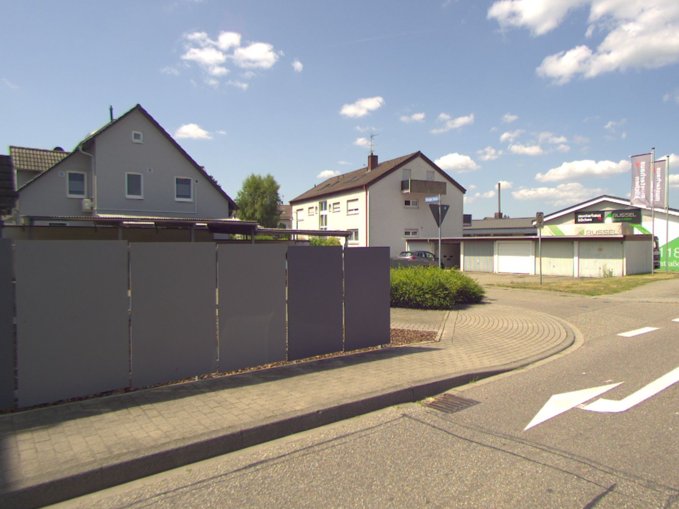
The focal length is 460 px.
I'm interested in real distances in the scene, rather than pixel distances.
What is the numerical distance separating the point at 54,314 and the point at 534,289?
1702 cm

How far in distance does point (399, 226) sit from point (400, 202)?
2213 mm

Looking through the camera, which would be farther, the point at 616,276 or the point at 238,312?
the point at 616,276

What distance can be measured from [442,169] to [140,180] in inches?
1114

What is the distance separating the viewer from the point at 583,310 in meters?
12.0

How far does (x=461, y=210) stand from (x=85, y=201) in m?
33.2

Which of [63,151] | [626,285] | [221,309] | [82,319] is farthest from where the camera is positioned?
[63,151]

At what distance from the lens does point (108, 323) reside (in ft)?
14.9

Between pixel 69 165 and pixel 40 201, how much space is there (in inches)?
93.7

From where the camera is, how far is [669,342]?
7.42 m

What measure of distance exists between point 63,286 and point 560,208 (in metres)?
44.5

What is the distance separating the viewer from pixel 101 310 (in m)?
4.51

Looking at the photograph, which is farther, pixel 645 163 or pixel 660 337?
pixel 645 163

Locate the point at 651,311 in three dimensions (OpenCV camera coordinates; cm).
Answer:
(798, 139, 1139)

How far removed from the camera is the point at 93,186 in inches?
989

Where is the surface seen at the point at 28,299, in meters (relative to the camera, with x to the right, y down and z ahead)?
(-2.70, 0.37, 4.16)

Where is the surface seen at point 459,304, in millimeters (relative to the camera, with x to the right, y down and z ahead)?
(3302, 1323, 12423)

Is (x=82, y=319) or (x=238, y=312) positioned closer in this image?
(x=82, y=319)

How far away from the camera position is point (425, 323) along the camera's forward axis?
9.15 metres

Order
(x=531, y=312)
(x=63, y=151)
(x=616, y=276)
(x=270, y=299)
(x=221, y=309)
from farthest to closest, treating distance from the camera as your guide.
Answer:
1. (x=63, y=151)
2. (x=616, y=276)
3. (x=531, y=312)
4. (x=270, y=299)
5. (x=221, y=309)

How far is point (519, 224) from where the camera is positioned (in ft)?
203

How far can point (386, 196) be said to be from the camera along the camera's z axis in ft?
138

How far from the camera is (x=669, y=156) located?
90.8 ft
